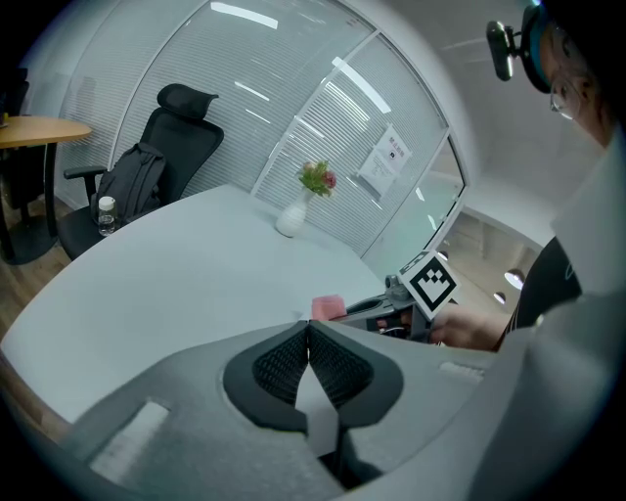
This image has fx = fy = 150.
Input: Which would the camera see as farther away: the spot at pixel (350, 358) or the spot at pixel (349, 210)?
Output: spot at pixel (349, 210)
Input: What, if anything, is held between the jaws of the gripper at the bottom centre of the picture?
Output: No object can be clearly seen held between the jaws of that gripper.
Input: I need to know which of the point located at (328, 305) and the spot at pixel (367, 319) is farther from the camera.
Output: point located at (328, 305)
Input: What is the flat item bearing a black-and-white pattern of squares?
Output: A square fiducial marker.
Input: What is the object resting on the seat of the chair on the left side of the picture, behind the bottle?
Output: It is a dark backpack.
